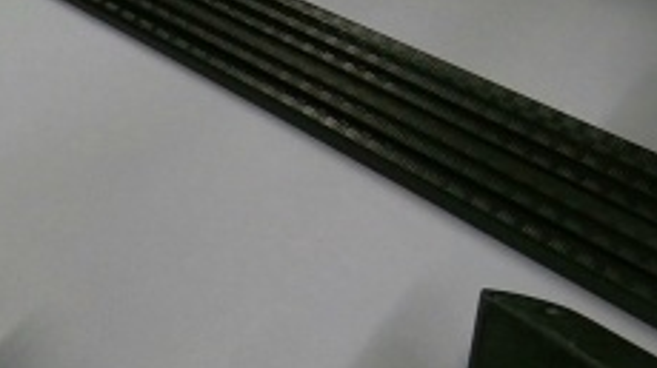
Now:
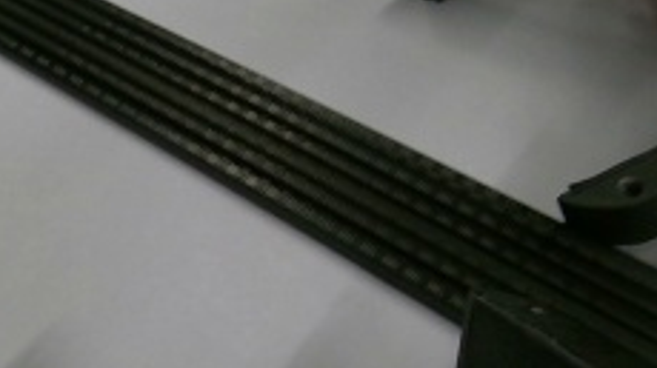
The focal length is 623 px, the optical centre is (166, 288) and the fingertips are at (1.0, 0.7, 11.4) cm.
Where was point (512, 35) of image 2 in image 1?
out of view
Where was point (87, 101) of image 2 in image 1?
[157, 46]
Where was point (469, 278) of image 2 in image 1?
[570, 221]
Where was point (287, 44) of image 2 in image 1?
out of view
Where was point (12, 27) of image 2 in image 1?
out of view
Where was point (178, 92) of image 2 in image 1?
[251, 35]
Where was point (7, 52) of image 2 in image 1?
[75, 0]
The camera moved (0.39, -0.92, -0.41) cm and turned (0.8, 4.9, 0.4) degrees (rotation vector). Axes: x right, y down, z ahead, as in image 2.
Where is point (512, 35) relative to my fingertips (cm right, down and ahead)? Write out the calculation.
Same point in image 1: out of view, so can't triangulate
Estimated depth: about 16.8 cm
Right of the camera: about 9.5 cm
Down from the camera: about -6.9 cm
Offset = (right, down, depth) - fingertips = (9.5, -6.9, 16.8) - (1.0, 0.7, 11.4) = (8.5, -7.6, 5.4) cm
Is that point where the fingertips would close? no
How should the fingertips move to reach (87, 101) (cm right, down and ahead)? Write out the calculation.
Same point in image 1: (157, 46)
Lens distortion: small
Corrected for the turn = (157, 46) rotated by (-0.8, -4.9, -0.4) degrees = (102, 55)
Disparity in y = 55 - 101 = -46 px
Pixels from centre = 55 - 288 = -233 px
Depth = (focal length * move down - pixels from centre * move ahead) / disparity = (623 * (-0.92) - (-233) * (-0.41)) / (-46) = (-573.16 - 95.53) / (-46) = -668.69 / (-46) = 14.5 cm
Right of the camera = (x - centre x) * depth / focal length = (87 - 166) * 14.5 / 623 = -1.8 cm
Down from the camera = (y - centre y) * depth / focal length = (101 - 288) * 14.5 / 623 = -4.4 cm
Offset = (right, down, depth) - fingertips = (-1.8, -4.4, 14.5) - (1.0, 0.7, 11.4) = (-2.8, -5.1, 3.1) cm
Is that point where the fingertips would close? no
